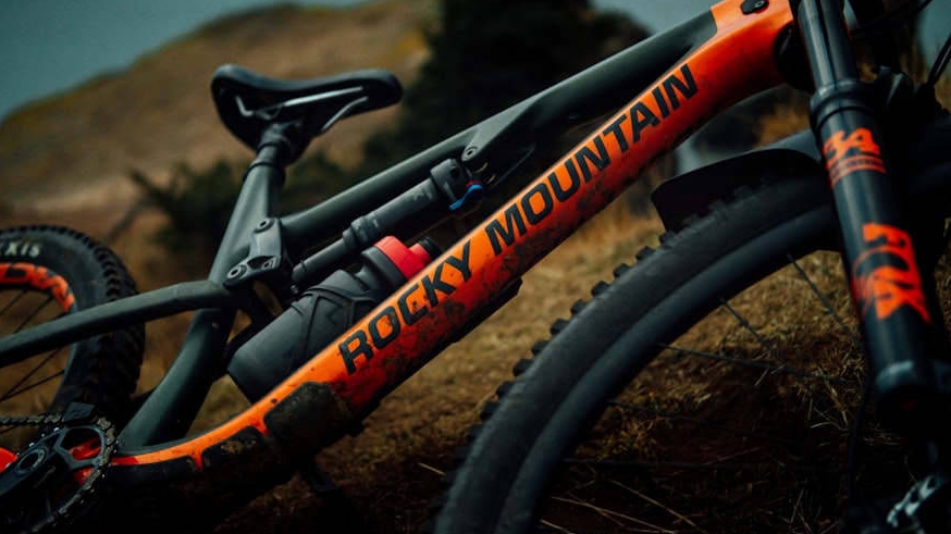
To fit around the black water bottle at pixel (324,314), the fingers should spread 6.1 cm.
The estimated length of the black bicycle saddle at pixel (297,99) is 28.2 cm.
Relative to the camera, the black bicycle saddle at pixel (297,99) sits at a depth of 116.6 cm.
